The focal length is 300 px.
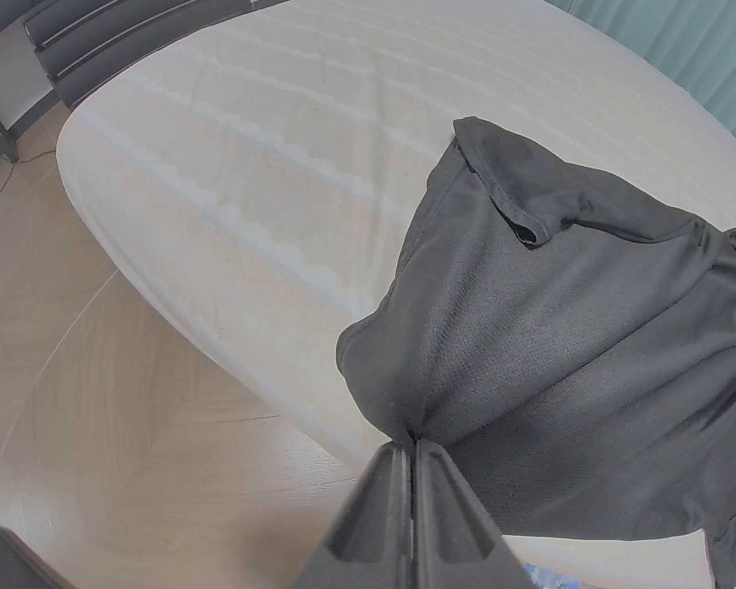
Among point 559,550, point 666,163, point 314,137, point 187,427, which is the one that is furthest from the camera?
point 187,427

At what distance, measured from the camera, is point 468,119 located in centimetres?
22.4

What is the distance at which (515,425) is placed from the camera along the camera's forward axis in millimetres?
148

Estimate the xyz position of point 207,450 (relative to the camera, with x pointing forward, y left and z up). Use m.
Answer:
(0.508, 0.319, -0.297)

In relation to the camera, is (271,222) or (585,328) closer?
(585,328)

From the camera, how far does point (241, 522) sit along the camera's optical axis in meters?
0.455

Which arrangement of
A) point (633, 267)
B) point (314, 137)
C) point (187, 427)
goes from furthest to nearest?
point (187, 427) > point (314, 137) > point (633, 267)

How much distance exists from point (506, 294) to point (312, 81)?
0.984 ft

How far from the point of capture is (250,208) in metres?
0.208

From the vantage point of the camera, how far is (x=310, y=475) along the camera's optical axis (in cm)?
49.6

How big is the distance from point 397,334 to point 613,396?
0.491 ft

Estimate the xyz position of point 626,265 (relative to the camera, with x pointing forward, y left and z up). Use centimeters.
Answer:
(18.2, -20.5, 2.4)

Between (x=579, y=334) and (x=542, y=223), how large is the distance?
0.269 feet

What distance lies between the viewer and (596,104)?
1.070ft

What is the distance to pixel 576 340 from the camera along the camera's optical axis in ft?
0.509

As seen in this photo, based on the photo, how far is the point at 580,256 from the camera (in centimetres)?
18.4

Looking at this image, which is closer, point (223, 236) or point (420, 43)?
point (223, 236)

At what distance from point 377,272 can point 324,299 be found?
0.038 m

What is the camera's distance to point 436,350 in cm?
14.5

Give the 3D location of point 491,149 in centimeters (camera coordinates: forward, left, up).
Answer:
(21.1, -9.6, 11.8)

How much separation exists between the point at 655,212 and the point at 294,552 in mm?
732

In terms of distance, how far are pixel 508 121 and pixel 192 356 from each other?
26.76 inches

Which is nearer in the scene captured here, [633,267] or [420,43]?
[633,267]
